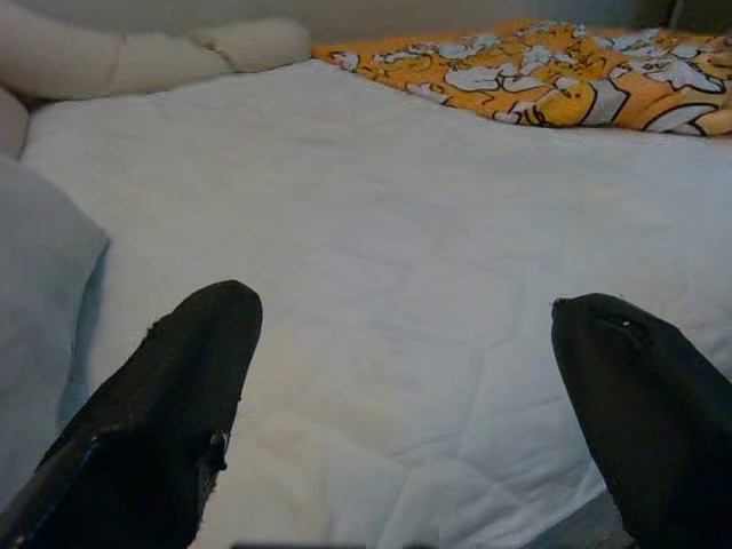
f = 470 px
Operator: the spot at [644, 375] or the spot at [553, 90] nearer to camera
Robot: the spot at [644, 375]
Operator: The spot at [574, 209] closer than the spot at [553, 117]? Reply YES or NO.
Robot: YES
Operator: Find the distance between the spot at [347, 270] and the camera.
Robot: 47.1 cm
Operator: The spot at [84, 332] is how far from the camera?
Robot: 39.7 cm
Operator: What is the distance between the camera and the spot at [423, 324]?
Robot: 40.9 cm
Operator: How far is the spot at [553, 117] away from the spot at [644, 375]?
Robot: 80.7 cm
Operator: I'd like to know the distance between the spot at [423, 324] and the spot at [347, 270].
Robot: 10.5 cm
